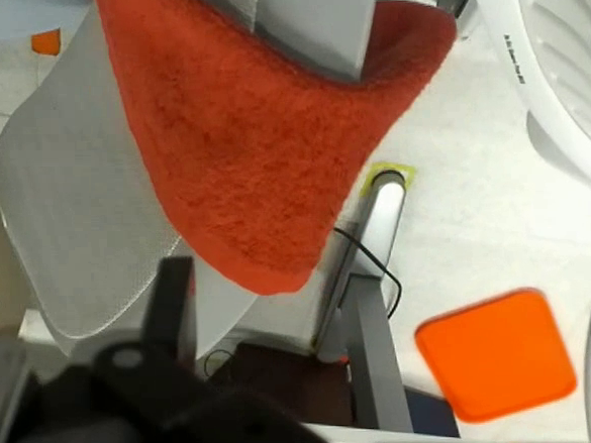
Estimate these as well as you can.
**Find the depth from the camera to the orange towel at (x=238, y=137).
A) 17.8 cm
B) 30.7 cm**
B) 30.7 cm

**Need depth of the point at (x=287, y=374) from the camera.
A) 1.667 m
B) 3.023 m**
A) 1.667 m

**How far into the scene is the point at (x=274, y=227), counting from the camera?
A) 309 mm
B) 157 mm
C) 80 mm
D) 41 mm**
A) 309 mm

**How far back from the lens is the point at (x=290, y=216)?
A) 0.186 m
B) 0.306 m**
B) 0.306 m

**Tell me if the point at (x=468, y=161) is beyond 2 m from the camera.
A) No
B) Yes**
A) No

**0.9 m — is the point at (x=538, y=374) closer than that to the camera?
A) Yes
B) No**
B) No

